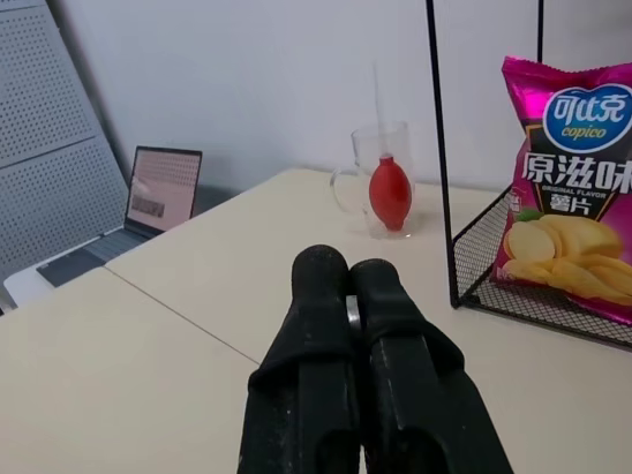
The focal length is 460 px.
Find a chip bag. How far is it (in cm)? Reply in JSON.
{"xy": [587, 234], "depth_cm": 30.8}
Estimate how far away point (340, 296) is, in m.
0.087
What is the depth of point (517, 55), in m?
0.486
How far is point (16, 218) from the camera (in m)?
1.311
